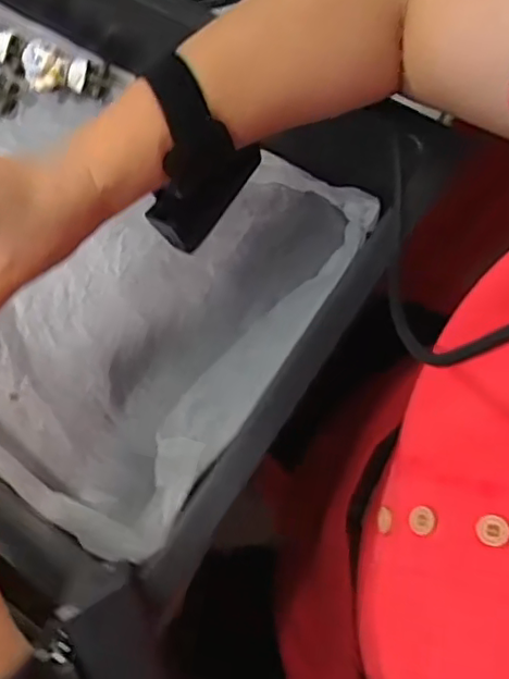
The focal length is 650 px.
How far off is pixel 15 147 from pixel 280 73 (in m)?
0.224

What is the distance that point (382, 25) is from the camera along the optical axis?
12.44 inches

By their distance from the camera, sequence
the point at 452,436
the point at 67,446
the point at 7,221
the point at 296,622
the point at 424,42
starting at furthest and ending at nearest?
1. the point at 296,622
2. the point at 67,446
3. the point at 424,42
4. the point at 452,436
5. the point at 7,221

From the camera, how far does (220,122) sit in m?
0.326

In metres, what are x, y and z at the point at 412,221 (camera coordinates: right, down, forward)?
(0.079, -0.062, 0.357)

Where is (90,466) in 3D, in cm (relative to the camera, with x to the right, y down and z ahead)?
(-10.0, 7.6, 38.4)

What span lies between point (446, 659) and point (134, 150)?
0.246 meters

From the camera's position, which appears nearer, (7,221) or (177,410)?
(7,221)

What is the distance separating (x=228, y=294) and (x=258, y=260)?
0.032m

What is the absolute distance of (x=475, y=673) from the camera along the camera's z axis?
9.74 inches

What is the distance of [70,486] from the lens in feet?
1.244

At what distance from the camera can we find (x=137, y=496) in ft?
1.249

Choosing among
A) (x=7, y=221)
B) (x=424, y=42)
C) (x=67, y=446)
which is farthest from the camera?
(x=67, y=446)

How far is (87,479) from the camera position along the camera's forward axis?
382mm

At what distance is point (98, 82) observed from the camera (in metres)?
0.460

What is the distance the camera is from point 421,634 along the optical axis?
0.882 feet

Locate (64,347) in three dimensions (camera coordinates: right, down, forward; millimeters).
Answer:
(-124, 5, 409)

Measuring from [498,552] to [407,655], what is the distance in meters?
0.054

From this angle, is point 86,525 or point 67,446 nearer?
point 86,525

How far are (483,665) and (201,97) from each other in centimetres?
26.8

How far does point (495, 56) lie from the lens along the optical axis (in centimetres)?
31.6

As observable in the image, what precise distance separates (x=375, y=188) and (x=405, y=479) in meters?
0.196

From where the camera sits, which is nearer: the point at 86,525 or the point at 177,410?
the point at 86,525
